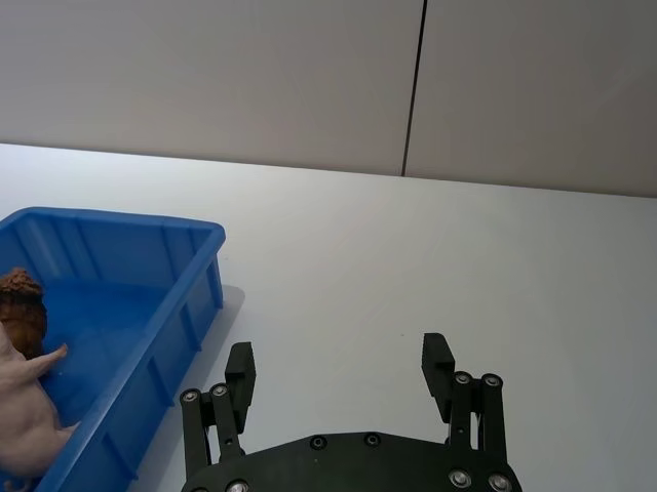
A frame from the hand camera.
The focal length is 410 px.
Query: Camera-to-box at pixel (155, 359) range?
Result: About 234 mm.
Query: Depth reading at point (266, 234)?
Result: About 432 mm.
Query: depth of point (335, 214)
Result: About 464 mm.
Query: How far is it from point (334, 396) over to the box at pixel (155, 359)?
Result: About 119 mm.
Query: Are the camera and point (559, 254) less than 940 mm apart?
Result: Yes.
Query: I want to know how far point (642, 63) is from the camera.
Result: About 430 mm.
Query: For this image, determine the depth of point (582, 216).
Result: About 465 mm.
